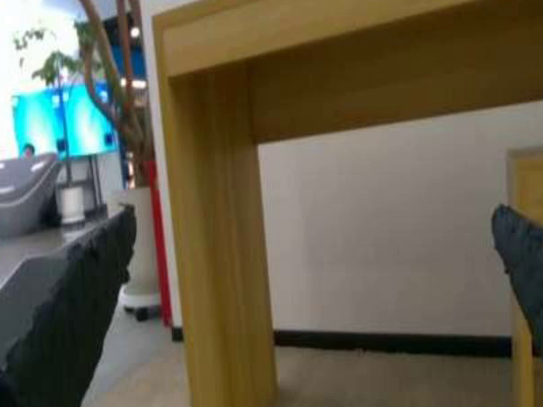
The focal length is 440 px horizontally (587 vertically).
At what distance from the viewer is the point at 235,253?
1118 mm

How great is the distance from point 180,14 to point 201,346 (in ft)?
1.751

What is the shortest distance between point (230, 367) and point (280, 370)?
36.1cm

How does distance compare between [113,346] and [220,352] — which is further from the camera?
[113,346]

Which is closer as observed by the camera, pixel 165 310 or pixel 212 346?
pixel 212 346

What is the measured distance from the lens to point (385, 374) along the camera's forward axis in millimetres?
1281

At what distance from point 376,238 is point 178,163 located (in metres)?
0.740

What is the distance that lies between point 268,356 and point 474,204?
0.697m

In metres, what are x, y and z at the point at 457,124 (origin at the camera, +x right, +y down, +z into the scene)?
(0.555, -0.177, 1.298)

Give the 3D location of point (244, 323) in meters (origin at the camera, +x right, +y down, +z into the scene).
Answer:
(-0.071, 0.236, 1.142)

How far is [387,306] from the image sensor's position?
4.613ft

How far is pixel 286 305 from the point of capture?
156.2 cm

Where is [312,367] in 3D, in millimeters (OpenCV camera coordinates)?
(130, 395, 1387)

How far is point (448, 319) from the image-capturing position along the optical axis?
4.341ft

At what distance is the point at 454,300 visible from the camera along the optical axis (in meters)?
1.315

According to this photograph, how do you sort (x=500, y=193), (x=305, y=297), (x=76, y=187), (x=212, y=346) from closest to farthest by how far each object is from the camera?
(x=212, y=346)
(x=500, y=193)
(x=305, y=297)
(x=76, y=187)

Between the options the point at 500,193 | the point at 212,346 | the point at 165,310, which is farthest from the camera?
the point at 165,310

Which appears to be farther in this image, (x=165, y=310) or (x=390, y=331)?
(x=165, y=310)

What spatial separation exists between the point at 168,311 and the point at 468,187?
4.178 ft

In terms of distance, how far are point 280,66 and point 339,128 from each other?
0.202m

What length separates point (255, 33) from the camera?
0.843 metres

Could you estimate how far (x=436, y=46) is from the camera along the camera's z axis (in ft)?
3.321

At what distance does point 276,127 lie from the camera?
1.203m
